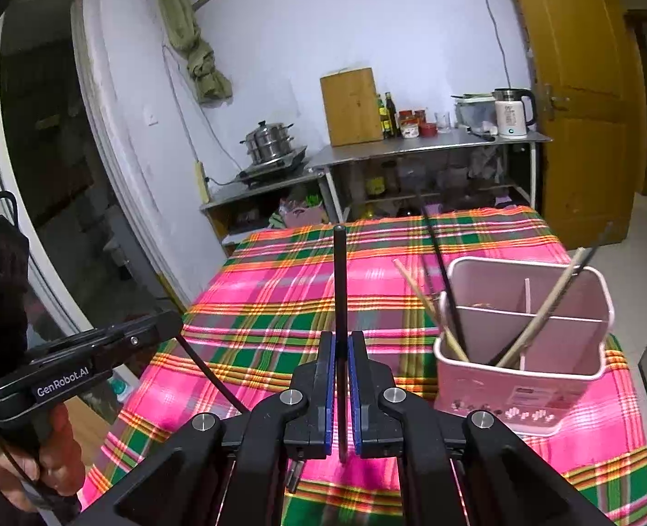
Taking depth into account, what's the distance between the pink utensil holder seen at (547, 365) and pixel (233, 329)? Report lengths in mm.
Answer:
457 millimetres
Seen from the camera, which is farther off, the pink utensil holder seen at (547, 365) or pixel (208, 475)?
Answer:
The pink utensil holder seen at (547, 365)
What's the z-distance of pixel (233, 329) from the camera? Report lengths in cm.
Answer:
47 centimetres
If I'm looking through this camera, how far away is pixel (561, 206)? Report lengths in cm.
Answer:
111 centimetres
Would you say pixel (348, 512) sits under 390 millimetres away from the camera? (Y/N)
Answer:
Y
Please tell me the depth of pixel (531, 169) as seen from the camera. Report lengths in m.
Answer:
1.01 metres
